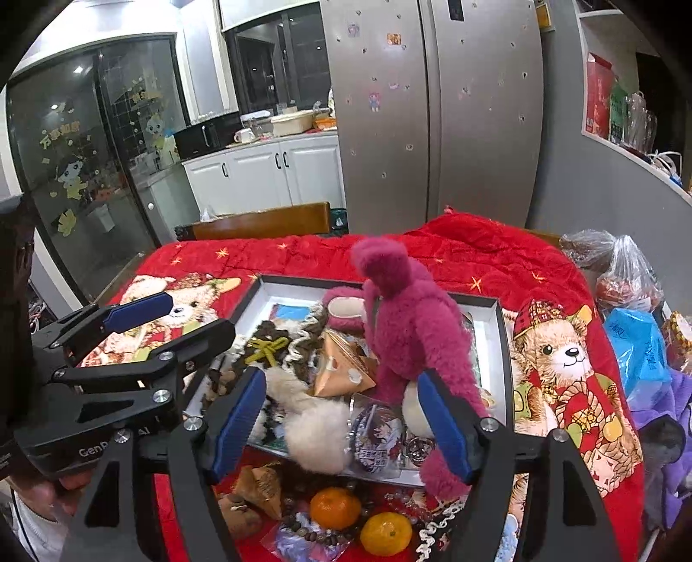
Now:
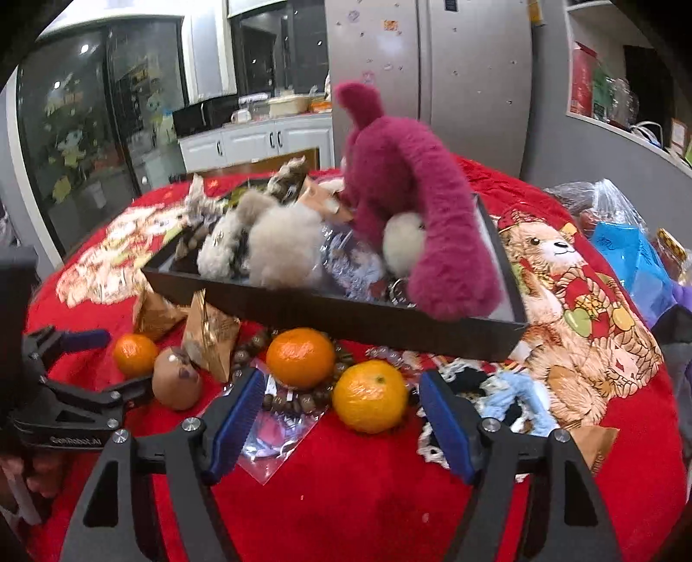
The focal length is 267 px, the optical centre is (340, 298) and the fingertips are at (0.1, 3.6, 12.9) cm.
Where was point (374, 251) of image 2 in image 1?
[394, 417]
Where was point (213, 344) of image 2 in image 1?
[266, 500]
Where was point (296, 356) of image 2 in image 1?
[333, 513]
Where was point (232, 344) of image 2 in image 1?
[280, 492]
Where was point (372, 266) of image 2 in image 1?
[392, 433]
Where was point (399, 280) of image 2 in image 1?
[414, 438]
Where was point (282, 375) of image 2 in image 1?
[324, 524]
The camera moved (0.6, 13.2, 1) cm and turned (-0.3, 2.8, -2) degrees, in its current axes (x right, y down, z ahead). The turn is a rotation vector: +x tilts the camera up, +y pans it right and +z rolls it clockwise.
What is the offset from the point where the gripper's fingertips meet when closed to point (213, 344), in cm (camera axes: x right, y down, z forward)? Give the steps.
Match in image 1: (266, 500)
Lens distortion: too large to triangulate
Depth by eye ≈ 15.1 cm
Right of the camera ≈ -7.9 cm
Down from the camera ≈ 2.9 cm
From the fingertips = (right, down, depth) − fingertips = (-7.9, 2.9, 15.1) − (0.1, 3.6, 12.9) = (-8.0, -0.7, 2.2) cm
Between the fingers? no
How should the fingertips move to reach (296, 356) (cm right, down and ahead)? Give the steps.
Match in image 1: (333, 513)
Lens distortion: too large to triangulate
Depth by eye ≈ 14.1 cm
Right of the camera = (x − centre x) × depth / focal length = (296 − 340) × 14.1 / 267 = -2.3 cm
Down from the camera = (y − centre y) × depth / focal length = (356 − 298) × 14.1 / 267 = 3.1 cm
From the fingertips = (right, down, depth) − fingertips = (-2.3, 3.1, 14.1) − (0.1, 3.6, 12.9) = (-2.4, -0.5, 1.2) cm
Between the fingers? maybe
